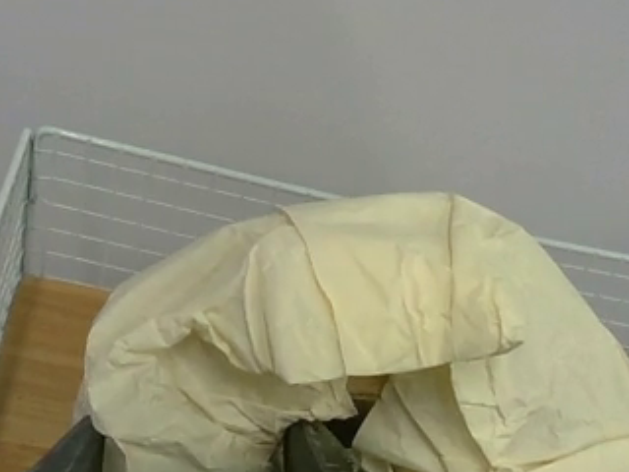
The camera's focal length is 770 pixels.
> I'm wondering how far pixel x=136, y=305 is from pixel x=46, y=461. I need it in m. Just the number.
0.033
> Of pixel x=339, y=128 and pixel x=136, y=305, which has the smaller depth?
pixel x=136, y=305
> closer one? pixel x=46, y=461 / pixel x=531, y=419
pixel x=46, y=461
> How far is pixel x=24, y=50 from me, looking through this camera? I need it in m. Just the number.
0.426
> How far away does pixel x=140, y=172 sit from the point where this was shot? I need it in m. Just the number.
0.403
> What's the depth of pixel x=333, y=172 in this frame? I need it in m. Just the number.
0.486
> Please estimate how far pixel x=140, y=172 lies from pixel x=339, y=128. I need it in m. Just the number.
0.128
